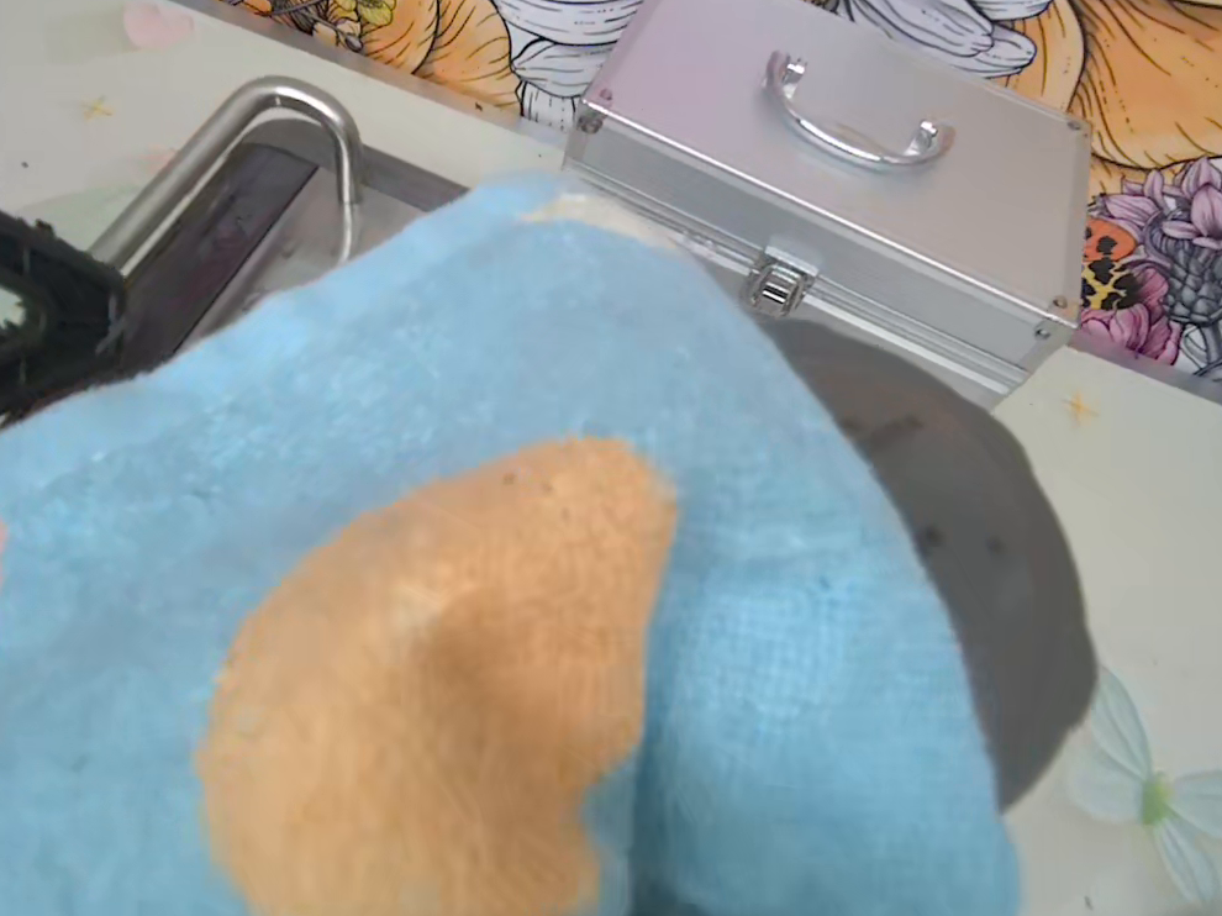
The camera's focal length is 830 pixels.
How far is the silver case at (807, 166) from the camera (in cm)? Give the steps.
Actual size ≈ 25.2 cm
Edge pixels: (600, 73), (1078, 289)
Size in the image = √((1078 - 600)² + (289 - 73)²) = 525 px
Distance from the camera = focal length · actual size / size in the image = 830 · 25.2 / 525 = 39.8 cm
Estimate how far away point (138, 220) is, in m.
0.188
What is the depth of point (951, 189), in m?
0.422
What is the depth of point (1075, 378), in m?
0.591
